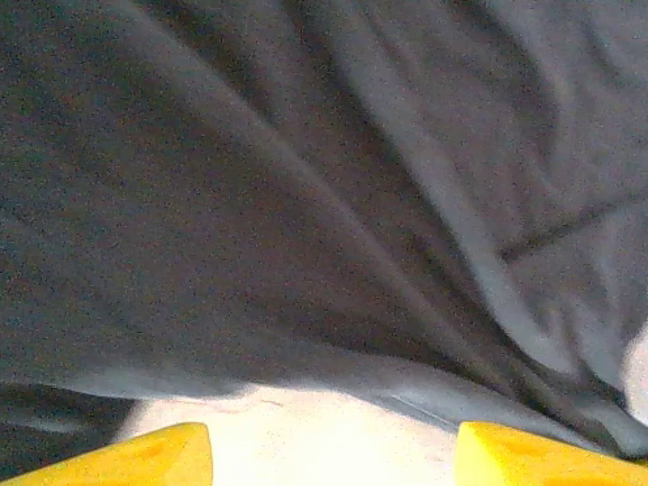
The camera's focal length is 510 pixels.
<question>Point column 595, row 234 and point column 469, row 115: which one is nearer to the camera?</question>
<answer>point column 469, row 115</answer>
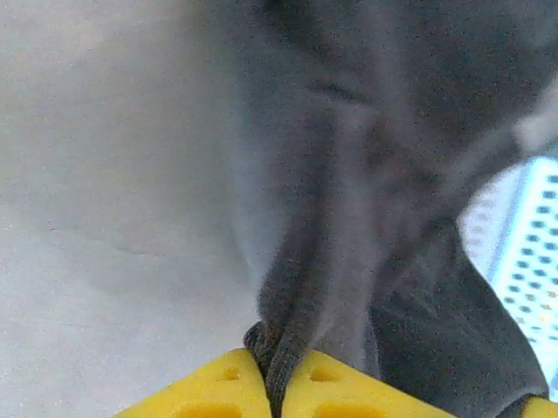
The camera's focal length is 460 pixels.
<question>Point column 433, row 162 and point column 429, row 57: which one is nearer to the camera?</question>
<answer>point column 429, row 57</answer>
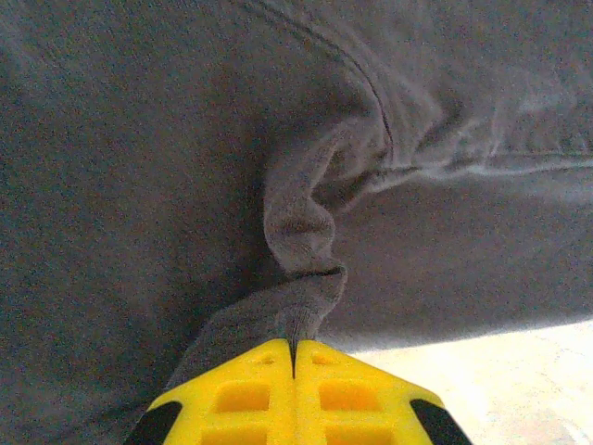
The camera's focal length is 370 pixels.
<question>Point column 267, row 36 and point column 216, row 387: which one is nearer to the camera?</question>
<answer>point column 216, row 387</answer>
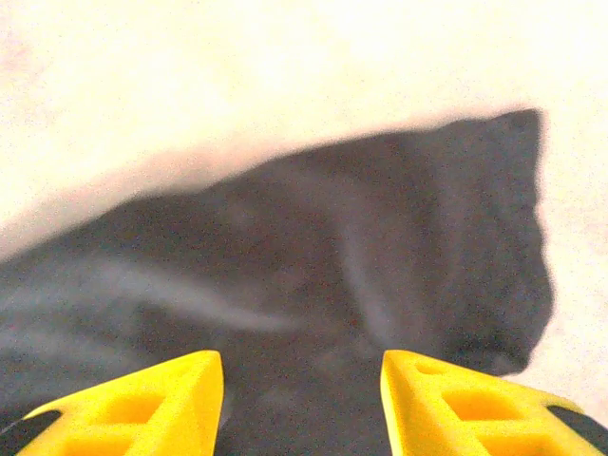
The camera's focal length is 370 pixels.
<question>Point column 386, row 262 and point column 119, row 351: which one is nearer to the camera?</question>
<answer>point column 119, row 351</answer>
